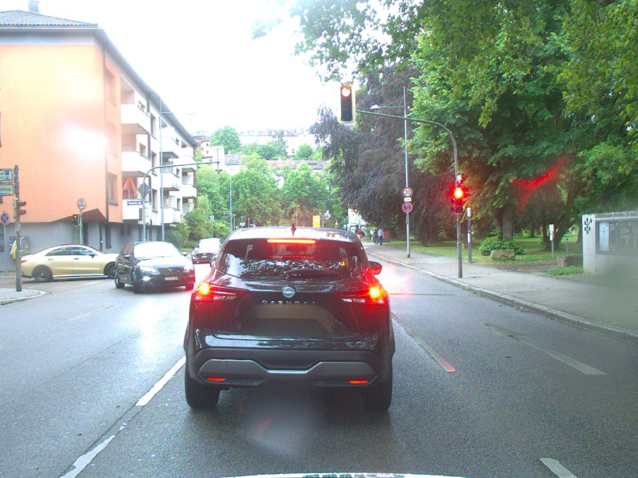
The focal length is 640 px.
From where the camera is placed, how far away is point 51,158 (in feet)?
109

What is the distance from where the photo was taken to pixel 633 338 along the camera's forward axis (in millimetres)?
9911

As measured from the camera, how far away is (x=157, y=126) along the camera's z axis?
5150cm

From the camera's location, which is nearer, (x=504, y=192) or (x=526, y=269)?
(x=526, y=269)

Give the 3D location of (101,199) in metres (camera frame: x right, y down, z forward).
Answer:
(-11.46, -1.97, 33.95)

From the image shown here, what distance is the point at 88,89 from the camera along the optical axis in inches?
1312

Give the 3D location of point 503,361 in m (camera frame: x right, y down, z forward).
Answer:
(2.32, 1.47, 8.11)

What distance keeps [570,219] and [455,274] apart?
1501 centimetres

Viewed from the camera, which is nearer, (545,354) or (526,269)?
(545,354)

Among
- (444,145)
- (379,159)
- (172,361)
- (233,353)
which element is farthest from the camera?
(379,159)

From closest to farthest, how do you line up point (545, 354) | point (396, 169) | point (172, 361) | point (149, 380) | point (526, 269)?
1. point (149, 380)
2. point (172, 361)
3. point (545, 354)
4. point (526, 269)
5. point (396, 169)

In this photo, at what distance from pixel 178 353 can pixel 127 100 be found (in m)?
37.8

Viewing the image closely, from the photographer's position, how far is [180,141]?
2520 inches

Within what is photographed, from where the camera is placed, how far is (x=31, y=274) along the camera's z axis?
84.4 ft

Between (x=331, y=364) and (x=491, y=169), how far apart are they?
32.0 meters

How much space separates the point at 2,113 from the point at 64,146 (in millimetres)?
3476

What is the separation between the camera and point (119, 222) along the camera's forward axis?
3795cm

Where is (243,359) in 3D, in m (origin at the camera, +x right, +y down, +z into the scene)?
(-0.59, 0.90, 5.03)

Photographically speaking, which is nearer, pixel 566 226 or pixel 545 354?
pixel 545 354

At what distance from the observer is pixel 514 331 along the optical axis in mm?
10710

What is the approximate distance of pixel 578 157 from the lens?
3183 centimetres

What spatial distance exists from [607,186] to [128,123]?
27.0m

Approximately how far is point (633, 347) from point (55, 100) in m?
31.1
